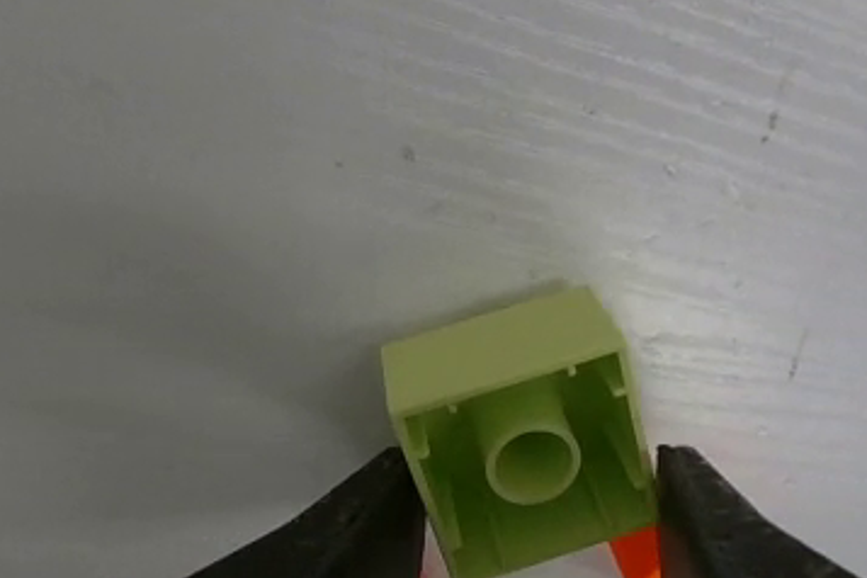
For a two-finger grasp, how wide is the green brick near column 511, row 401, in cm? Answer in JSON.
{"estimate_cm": 3.1}
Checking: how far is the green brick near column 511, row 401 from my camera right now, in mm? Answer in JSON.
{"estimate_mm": 130}
